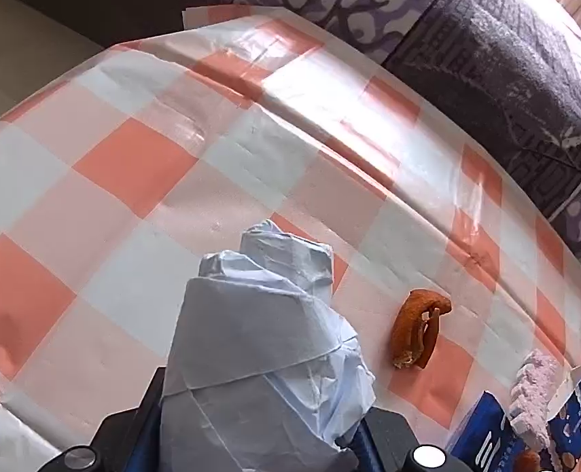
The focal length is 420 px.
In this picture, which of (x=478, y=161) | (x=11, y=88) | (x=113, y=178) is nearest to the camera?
(x=113, y=178)

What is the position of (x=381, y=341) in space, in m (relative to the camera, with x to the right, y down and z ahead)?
(0.055, 0.062, 0.241)

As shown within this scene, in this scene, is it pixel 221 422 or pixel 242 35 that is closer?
pixel 221 422

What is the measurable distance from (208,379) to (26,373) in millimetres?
127

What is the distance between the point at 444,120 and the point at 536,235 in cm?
15.0

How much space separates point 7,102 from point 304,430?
0.658 m

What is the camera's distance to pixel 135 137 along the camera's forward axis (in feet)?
0.794

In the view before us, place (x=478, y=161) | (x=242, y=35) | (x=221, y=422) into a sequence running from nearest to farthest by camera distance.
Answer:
(x=221, y=422) < (x=242, y=35) < (x=478, y=161)

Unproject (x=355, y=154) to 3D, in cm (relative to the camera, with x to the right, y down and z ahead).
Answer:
(4.7, -5.9, 29.7)

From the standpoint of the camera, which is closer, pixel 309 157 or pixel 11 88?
pixel 309 157

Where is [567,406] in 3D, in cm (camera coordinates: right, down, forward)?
(22.4, 12.6, 25.8)

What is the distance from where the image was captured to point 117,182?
0.222m

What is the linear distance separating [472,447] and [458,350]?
80mm

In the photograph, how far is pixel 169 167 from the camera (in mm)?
241

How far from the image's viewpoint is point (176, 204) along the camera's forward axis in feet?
0.757

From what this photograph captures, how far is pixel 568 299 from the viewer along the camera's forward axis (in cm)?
36.0

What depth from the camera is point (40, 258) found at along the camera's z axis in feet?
0.604

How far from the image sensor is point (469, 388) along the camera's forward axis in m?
0.250

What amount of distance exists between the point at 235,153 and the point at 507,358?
24.3cm

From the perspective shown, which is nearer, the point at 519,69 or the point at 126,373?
the point at 126,373

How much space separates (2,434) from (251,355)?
141 millimetres

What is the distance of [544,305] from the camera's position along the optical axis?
0.323 metres

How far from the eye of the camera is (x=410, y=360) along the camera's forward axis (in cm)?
22.8
